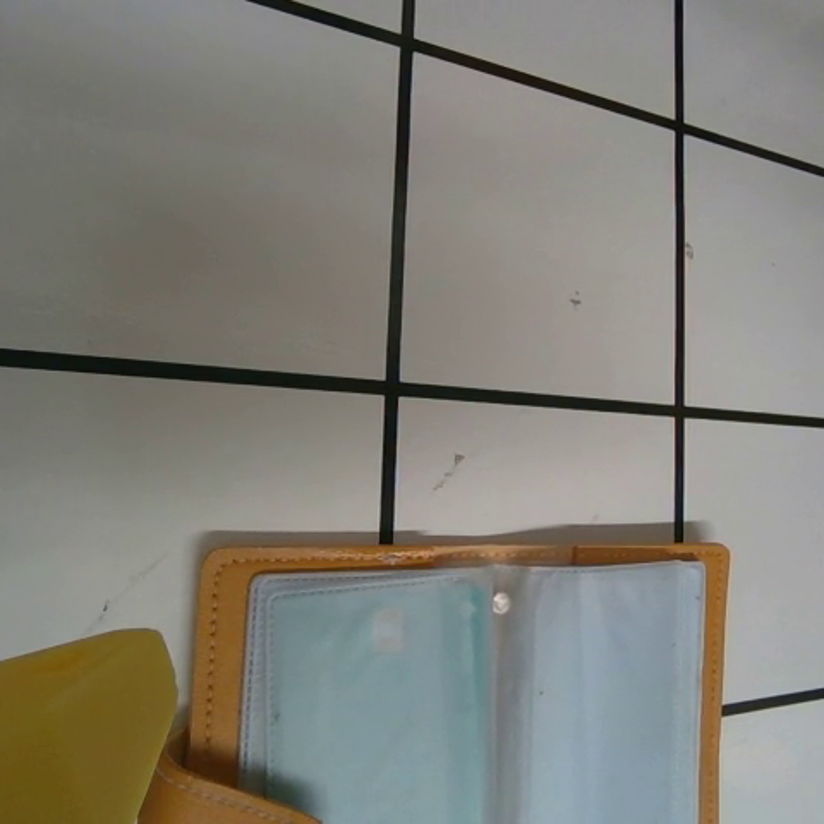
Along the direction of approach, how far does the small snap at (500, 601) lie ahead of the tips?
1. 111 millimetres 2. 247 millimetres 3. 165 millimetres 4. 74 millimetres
4.
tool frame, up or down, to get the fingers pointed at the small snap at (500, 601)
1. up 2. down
2.
